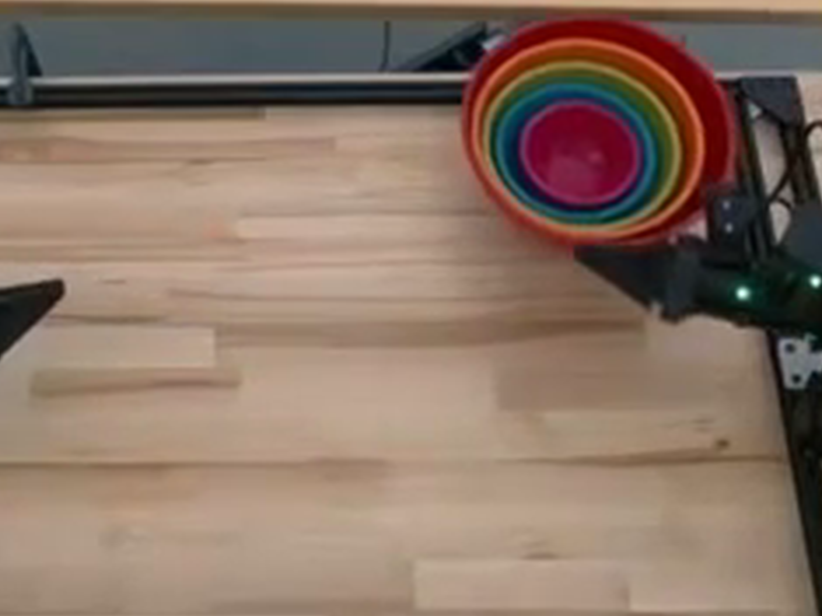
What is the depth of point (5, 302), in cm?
85.9
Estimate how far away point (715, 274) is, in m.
0.91
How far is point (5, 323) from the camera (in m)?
0.86
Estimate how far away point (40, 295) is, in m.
0.87
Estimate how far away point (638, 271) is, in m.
0.92
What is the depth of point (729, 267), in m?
0.91
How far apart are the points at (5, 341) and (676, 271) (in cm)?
51.9
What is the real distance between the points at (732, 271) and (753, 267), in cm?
1.6
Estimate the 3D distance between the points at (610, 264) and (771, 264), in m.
0.13
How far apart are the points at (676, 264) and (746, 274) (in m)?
0.09
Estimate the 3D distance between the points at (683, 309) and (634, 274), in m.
0.08
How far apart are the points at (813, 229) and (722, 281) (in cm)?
9.3
